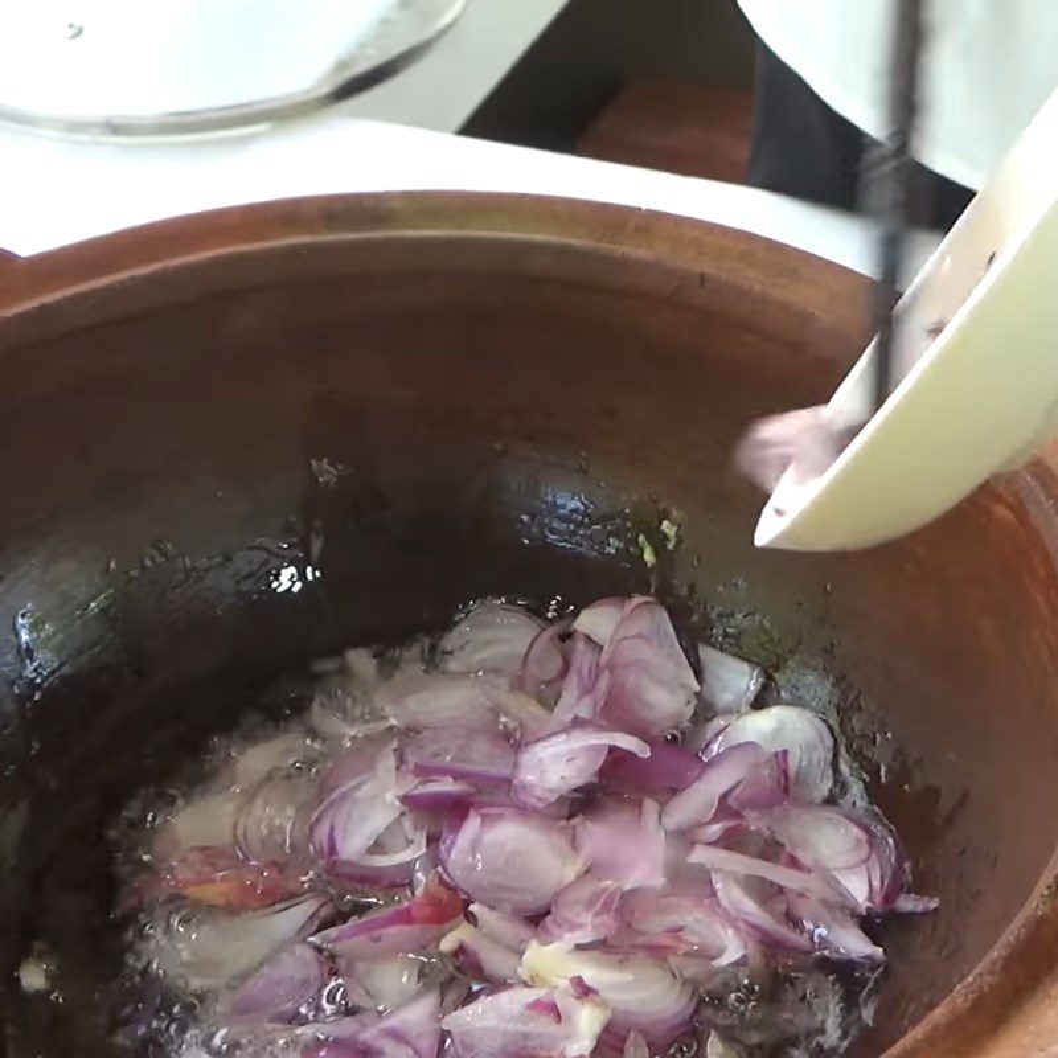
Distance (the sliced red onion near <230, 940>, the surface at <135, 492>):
96 mm
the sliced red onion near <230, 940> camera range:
424 mm
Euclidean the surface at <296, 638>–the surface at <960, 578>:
154 mm
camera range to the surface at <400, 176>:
483 mm
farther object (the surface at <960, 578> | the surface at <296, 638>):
the surface at <296, 638>
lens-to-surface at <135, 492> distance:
447 mm
